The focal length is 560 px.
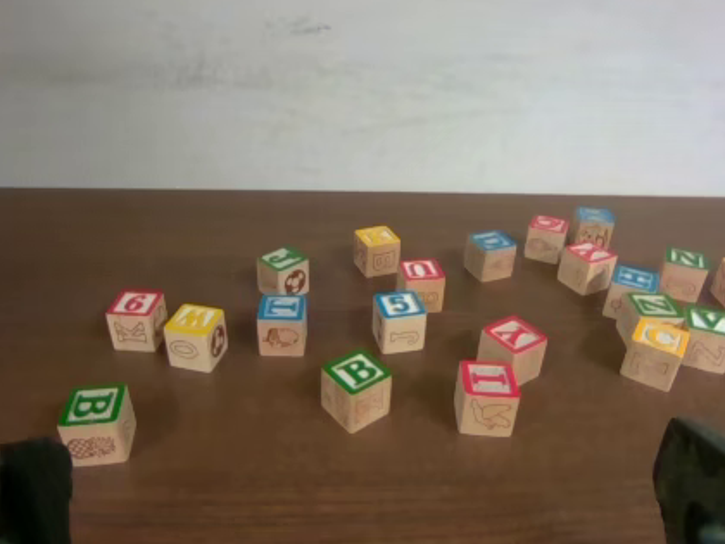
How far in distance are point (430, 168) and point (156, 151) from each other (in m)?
0.29

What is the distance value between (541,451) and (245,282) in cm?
25.7

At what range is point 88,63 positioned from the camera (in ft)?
1.78

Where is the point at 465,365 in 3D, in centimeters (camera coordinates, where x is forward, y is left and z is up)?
(33.1, -6.0, -5.5)

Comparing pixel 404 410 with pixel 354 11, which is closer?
pixel 404 410

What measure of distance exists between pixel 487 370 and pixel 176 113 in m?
0.42

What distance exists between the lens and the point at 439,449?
12.37 inches

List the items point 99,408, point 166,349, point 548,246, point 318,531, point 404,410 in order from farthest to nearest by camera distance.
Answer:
point 548,246 → point 166,349 → point 404,410 → point 99,408 → point 318,531

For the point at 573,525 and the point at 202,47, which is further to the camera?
the point at 202,47

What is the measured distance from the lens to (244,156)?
23.43 inches

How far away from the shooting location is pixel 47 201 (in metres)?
0.58

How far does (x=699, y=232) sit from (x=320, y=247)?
373 mm

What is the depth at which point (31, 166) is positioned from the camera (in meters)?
0.60

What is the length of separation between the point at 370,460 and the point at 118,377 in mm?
172

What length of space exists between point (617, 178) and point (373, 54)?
0.30 m

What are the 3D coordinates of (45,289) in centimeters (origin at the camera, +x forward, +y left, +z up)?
(44.2, 25.5, -1.4)

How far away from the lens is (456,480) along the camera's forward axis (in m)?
0.30

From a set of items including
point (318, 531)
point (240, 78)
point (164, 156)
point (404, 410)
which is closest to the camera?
point (318, 531)

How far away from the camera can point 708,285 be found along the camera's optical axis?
469mm

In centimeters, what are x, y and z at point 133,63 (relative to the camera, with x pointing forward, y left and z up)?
(54.3, 22.6, 20.7)

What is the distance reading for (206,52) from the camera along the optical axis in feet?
1.77

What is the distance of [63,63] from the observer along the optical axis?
1.778 ft
